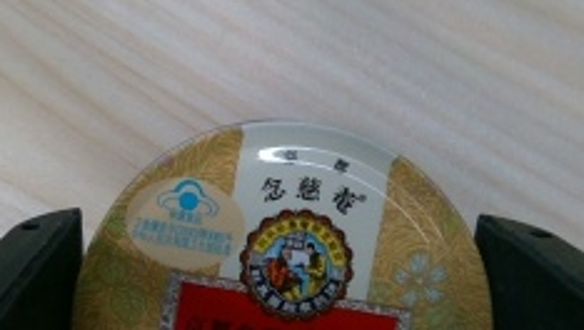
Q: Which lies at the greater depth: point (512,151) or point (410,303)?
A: point (512,151)
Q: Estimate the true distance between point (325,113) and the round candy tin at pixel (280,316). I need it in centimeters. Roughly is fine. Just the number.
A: 9
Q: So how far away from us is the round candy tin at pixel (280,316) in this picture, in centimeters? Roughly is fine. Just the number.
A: 8
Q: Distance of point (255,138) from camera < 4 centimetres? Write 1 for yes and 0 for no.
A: 0
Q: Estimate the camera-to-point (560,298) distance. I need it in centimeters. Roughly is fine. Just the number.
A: 8
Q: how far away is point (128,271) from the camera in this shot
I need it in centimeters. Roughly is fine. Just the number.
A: 8
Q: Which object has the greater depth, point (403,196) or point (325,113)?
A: point (325,113)
